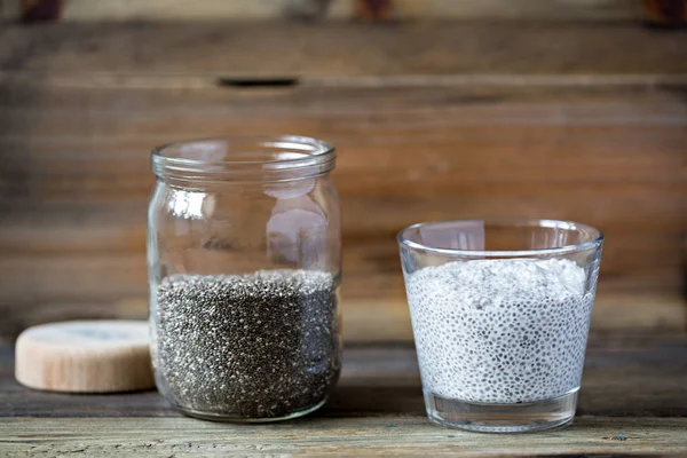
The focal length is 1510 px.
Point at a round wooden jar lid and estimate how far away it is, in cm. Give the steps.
Position in the image: (85, 356)
Edges: (16, 357), (149, 356)
Size in the image = sqrt((149 - 16)^2 + (357 - 356)^2) = 133 px
Physical size: about 6.3 cm
Depth = focal length * physical size / size in the image = 1510 * 6.3 / 133 = 71.5 cm
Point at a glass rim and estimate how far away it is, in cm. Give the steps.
Position in the image: (506, 252)
Edges: (396, 238), (602, 236)
Size in the image = sqrt((602 - 396)^2 + (238 - 236)^2) = 206 px
Physical size: about 8.9 cm
Depth = focal length * physical size / size in the image = 1510 * 8.9 / 206 = 65.2 cm
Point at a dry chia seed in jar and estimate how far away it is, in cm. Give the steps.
Position in the image: (247, 341)
Edges: (154, 341), (337, 341)
Size in the image = 337 - 154 = 183 px
Physical size: about 7.9 cm
Depth = focal length * physical size / size in the image = 1510 * 7.9 / 183 = 65.2 cm
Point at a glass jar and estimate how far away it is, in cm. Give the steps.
Position in the image: (244, 276)
Edges: (244, 136), (246, 420)
Size in the image = sqrt((246 - 244)^2 + (420 - 136)^2) = 284 px
Physical size: about 12.6 cm
Depth = focal length * physical size / size in the image = 1510 * 12.6 / 284 = 67.0 cm
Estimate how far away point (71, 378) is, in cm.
70.9
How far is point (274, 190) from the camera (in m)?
0.669
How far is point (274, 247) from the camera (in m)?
0.677
